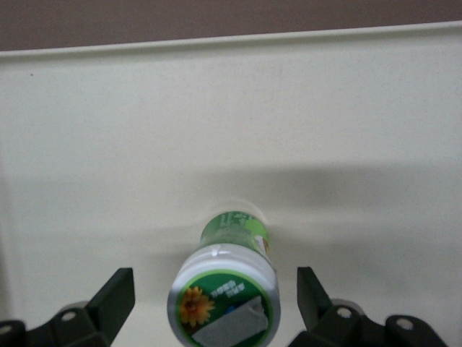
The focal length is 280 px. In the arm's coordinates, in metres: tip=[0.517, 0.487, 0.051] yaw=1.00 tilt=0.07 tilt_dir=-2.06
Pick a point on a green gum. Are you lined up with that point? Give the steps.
Green gum: pixel (224, 301)
Spot straight below the gripper: (216, 269)
Gap right in the image ≈ 0.007 m
Gap up in the image ≈ -0.002 m
Image right, in the arm's axes = (cos(yaw), sin(yaw)) = (cos(1.00), sin(1.00)) = (0.540, 0.841)
Image up, in the arm's axes = (-sin(yaw), cos(yaw)) = (-0.841, 0.540)
Move = gap right × image right + gap up × image up = 0.007 × (0.540, 0.841) + (-0.002) × (-0.841, 0.540) = (0.005, 0.005) m
Goal = tip + move = (0.517, 0.487) + (0.005, 0.005) = (0.522, 0.492) m
Length of the move = √(0.005² + 0.005²) = 0.007 m
Lined up (within 0.02 m)? 0.007 < 0.02, so yes
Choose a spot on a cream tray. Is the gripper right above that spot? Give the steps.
Cream tray: pixel (216, 108)
Spot straight below the gripper: (216, 269)
Gap right in the image ≈ -0.005 m
Gap up in the image ≈ 0.093 m
Image right, in the arm's axes = (cos(yaw), sin(yaw)) = (cos(1.00), sin(1.00)) = (0.540, 0.841)
Image up, in the arm's axes = (-sin(yaw), cos(yaw)) = (-0.841, 0.540)
Move = gap right × image right + gap up × image up = -0.005 × (0.540, 0.841) + 0.093 × (-0.841, 0.540) = (-0.081, 0.046) m
Goal = tip + move = (0.517, 0.487) + (-0.081, 0.046) = (0.436, 0.533) m
Length of the move = √((-0.081)² + 0.046²) = 0.093 m
Lined up (within 0.02 m)? 0.093 ≥ 0.02, so no
